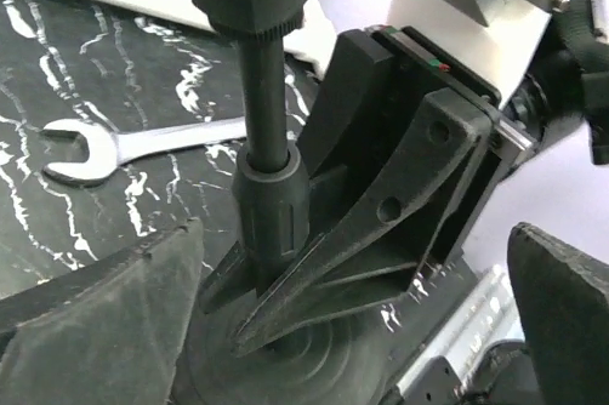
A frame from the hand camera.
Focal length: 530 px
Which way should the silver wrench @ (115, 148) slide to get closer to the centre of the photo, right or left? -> right
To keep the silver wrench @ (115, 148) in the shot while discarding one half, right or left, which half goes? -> right
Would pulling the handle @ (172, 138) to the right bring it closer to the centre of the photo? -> yes
